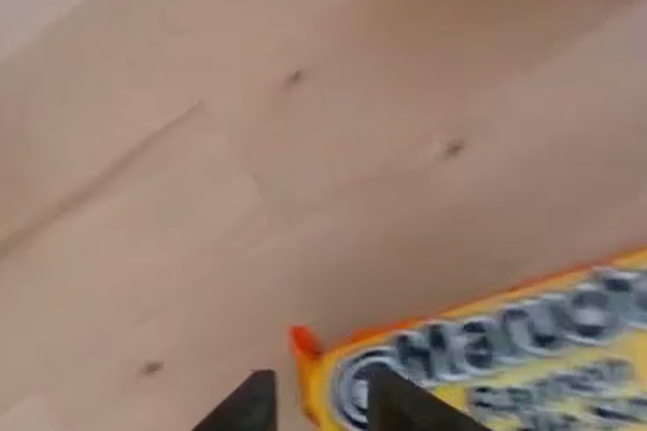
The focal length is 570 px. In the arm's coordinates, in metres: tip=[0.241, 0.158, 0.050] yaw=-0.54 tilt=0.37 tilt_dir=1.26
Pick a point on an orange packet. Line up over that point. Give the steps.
Orange packet: pixel (549, 382)
Spot straight below the gripper: (324, 379)
Gap right in the image ≈ 0.050 m
Gap up in the image ≈ 0.000 m
Image right, in the arm's axes = (cos(yaw), sin(yaw)) = (cos(-0.54), sin(-0.54)) = (0.858, -0.514)
Image up, in the arm's axes = (-sin(yaw), cos(yaw)) = (0.514, 0.858)
Move = gap right * image right + gap up * image up = 0.050 * (0.858, -0.514) + 0.000 * (0.514, 0.858) = (0.043, -0.026) m
New position = tip + move = (0.241, 0.158) + (0.043, -0.026) = (0.284, 0.132) m
Distance to move = sqrt(0.043^2 + (-0.026)^2) = 0.050 m
Lined up before the move (within 0.02 m)? 0.050 >= 0.02, so no
